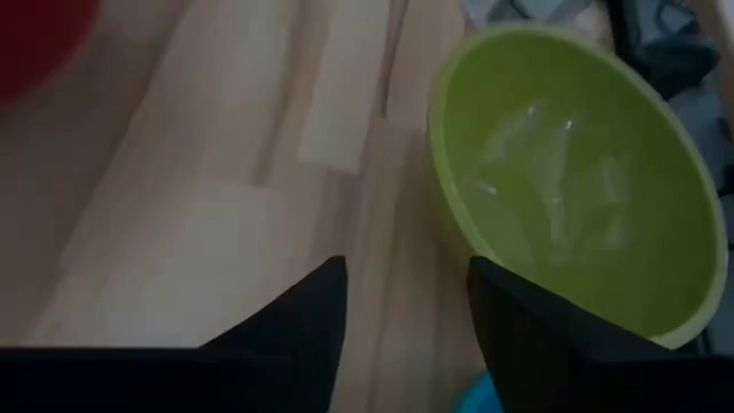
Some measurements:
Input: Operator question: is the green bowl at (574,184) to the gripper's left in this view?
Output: no
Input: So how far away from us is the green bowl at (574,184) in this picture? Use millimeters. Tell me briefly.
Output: Roughly 241mm from the viewpoint.
